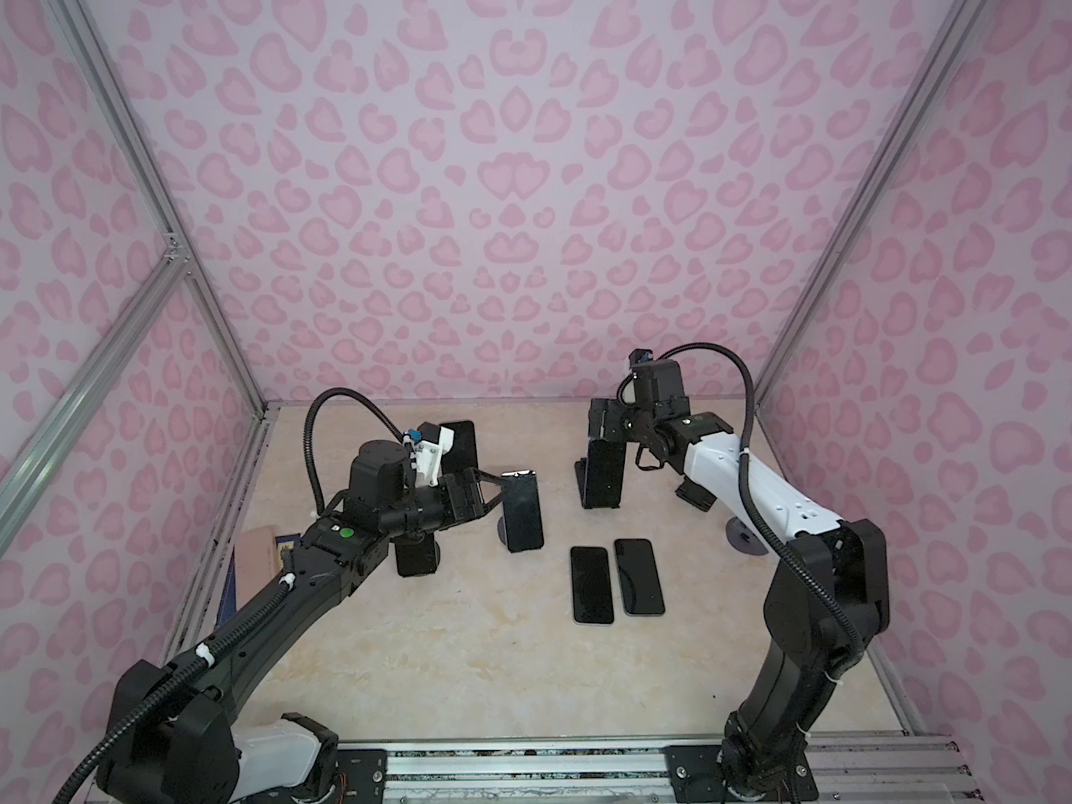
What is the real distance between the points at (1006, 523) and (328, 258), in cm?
112.8
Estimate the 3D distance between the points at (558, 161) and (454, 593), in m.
0.763
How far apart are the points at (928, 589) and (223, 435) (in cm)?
132.4
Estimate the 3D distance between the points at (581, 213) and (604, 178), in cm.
6.7
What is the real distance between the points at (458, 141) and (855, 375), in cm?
82.4
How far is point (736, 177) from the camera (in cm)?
89.5
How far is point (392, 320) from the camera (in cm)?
109.3
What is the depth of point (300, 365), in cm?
117.5
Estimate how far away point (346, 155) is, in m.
0.854
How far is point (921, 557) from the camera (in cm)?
83.8
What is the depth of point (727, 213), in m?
0.936
